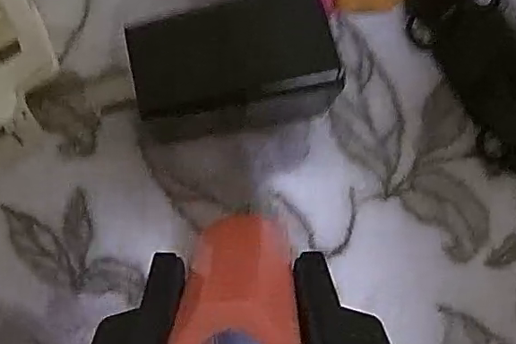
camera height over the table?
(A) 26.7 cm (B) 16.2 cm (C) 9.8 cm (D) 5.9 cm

B

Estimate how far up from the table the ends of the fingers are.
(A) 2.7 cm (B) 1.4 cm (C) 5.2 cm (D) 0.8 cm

A

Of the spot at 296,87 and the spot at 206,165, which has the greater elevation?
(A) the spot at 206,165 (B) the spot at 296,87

B

